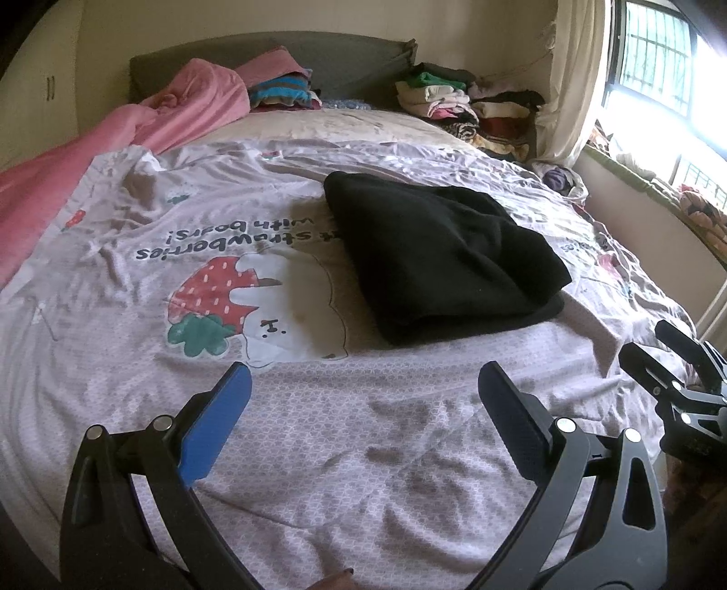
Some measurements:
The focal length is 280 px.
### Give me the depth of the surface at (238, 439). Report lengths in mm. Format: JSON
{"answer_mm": 132}

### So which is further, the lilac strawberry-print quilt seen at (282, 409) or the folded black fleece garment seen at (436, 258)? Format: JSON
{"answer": "folded black fleece garment"}

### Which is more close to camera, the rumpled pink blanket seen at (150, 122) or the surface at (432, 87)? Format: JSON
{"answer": "rumpled pink blanket seen at (150, 122)"}

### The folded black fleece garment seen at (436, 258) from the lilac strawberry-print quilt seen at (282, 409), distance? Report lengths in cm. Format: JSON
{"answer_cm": 14.9}

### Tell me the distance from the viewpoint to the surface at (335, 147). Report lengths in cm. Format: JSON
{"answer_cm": 60.7}

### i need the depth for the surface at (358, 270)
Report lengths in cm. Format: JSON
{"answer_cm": 23.4}

